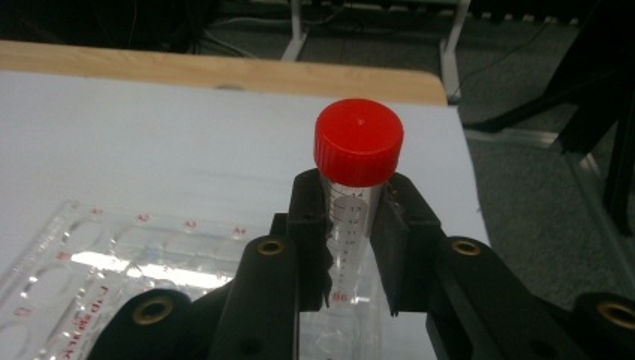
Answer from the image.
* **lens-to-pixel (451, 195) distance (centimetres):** 25.1
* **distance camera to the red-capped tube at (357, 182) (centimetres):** 7.3
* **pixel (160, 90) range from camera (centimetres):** 34.2
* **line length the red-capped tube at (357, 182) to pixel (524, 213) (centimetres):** 112.6
